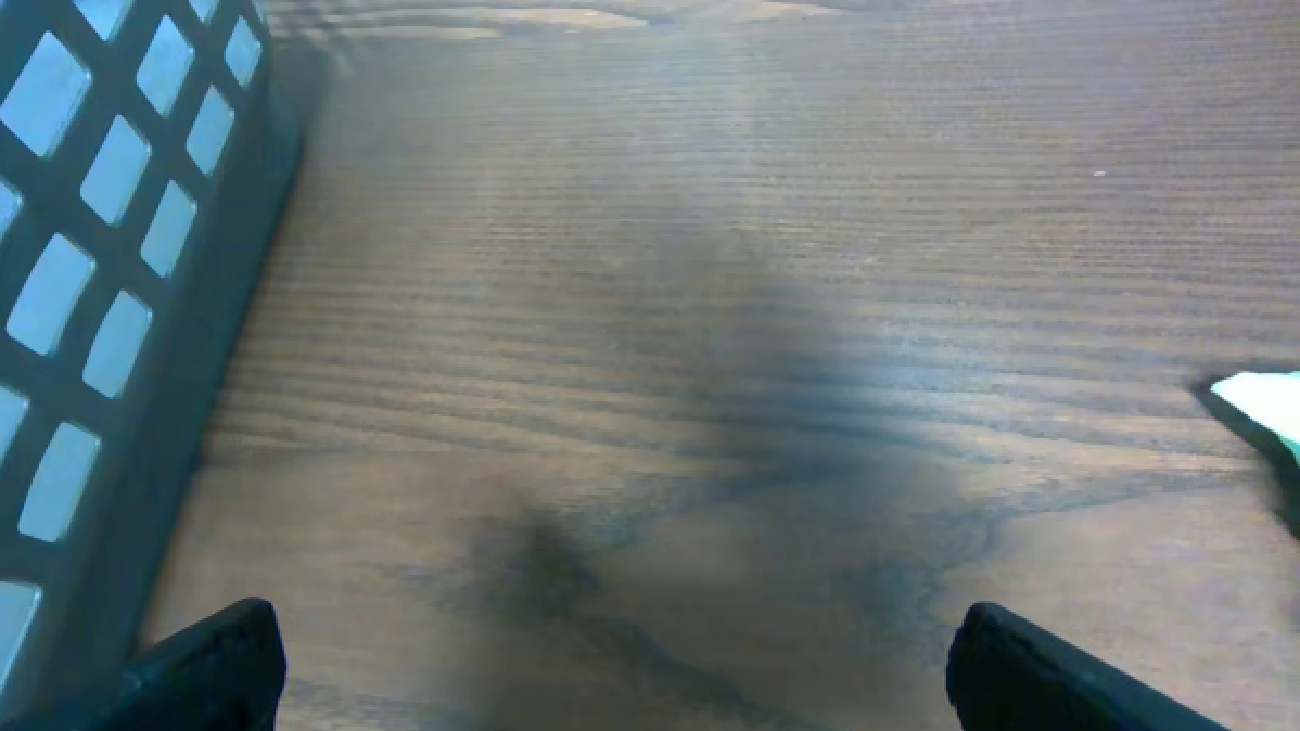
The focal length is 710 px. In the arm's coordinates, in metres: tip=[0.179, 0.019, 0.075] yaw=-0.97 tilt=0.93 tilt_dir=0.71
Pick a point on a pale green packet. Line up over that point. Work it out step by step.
Pale green packet: at (1264, 393)
Spot straight below the gripper: (650, 686)
Offset right in the image ≈ 0.155 m
Offset up in the image ≈ 0.067 m
Image right, in the arm's axes = (cos(yaw), sin(yaw)) = (cos(-0.97), sin(-0.97)) = (0.565, -0.825)
Image up, in the arm's axes = (-sin(yaw), cos(yaw)) = (0.825, 0.565)
Move = offset right · image right + offset up · image up = 0.155 · (0.565, -0.825) + 0.067 · (0.825, 0.565) = (0.143, -0.090) m
Goal = tip + move = (0.179, 0.019) + (0.143, -0.090) = (0.322, -0.071) m
Distance to move = √(0.143² + (-0.090)²) = 0.169 m
Lined up to begin with (within 0.02 m)? 0.169 ≥ 0.02, so no
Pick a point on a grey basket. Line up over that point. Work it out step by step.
Grey basket: at (107, 131)
Spot straight below the gripper: (650, 686)
Offset right in the image ≈ -0.120 m
Offset up in the image ≈ 0.114 m
Image right, in the arm's axes = (cos(yaw), sin(yaw)) = (cos(-0.97), sin(-0.97)) = (0.565, -0.825)
Image up, in the arm's axes = (-sin(yaw), cos(yaw)) = (0.825, 0.565)
Move = offset right · image right + offset up · image up = -0.120 · (0.565, -0.825) + 0.114 · (0.825, 0.565) = (0.026, 0.163) m
Goal = tip + move = (0.179, 0.019) + (0.026, 0.163) = (0.205, 0.182) m
Distance to move = √(0.026² + 0.163²) = 0.165 m
Lined up to begin with (within 0.02 m)? 0.165 ≥ 0.02, so no
